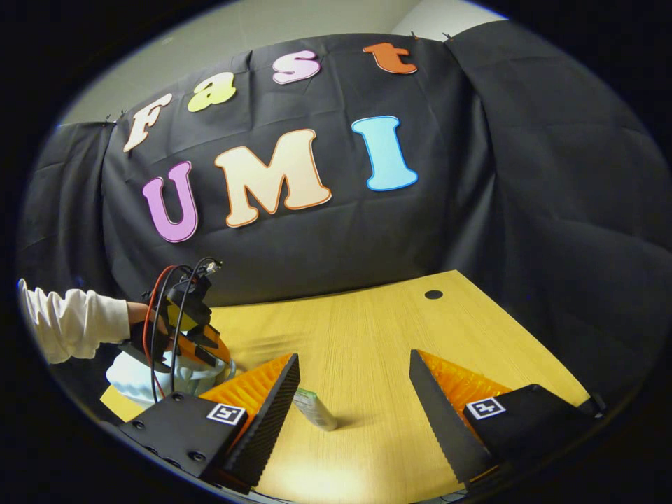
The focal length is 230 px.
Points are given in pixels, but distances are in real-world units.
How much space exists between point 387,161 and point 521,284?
74.3cm

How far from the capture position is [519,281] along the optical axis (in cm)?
66.0

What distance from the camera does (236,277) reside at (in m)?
0.776

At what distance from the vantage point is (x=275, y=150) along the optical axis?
0.670m

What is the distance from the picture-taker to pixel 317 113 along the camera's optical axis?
63.7 cm

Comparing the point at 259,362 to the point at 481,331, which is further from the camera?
the point at 259,362

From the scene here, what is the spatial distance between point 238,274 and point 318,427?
0.657 metres

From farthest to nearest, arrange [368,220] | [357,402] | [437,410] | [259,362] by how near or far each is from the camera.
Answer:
[368,220] → [259,362] → [357,402] → [437,410]

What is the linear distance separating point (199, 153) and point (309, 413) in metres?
0.938

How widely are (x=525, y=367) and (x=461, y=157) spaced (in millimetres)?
767

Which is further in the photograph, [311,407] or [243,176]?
[243,176]

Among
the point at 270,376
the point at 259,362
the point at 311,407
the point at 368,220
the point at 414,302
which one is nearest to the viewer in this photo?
the point at 270,376

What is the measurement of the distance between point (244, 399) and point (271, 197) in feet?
2.318

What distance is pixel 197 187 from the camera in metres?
0.683

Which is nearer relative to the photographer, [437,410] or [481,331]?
[437,410]

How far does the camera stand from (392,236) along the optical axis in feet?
2.403

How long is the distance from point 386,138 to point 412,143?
0.092 m

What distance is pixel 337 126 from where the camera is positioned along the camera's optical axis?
0.648 m

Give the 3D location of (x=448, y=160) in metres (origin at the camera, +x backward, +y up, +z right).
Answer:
(-0.653, 0.371, 0.387)

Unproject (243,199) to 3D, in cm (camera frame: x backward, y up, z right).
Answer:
(-70.2, 20.6, -32.0)

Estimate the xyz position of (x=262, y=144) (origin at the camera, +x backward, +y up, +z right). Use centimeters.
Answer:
(-66.6, 42.4, -26.3)

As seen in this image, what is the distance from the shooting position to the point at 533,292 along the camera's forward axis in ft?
1.911

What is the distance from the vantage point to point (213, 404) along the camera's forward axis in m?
0.066
